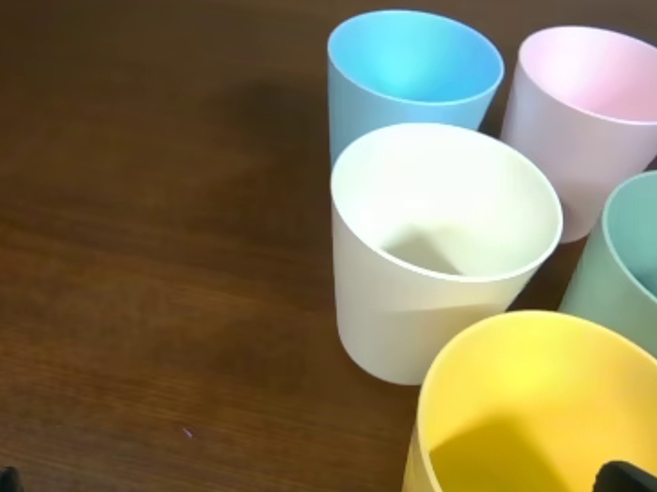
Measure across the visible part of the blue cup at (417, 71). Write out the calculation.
True size ≈ 7.7 cm
Endpoints: (329, 92), (498, 53)
Size in the image = √((498 - 329)² + (92 - 53)²) = 173 px
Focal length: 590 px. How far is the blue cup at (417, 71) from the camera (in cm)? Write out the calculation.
Depth = focal length × true size / size in the image = 590 × 7.7 / 173 = 26.3 cm
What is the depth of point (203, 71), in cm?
38.9
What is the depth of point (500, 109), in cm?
37.9
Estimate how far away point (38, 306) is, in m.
0.261
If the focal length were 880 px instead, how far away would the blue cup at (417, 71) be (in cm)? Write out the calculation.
Depth = focal length × true size / size in the image = 880 × 7.7 / 173 = 39.2 cm
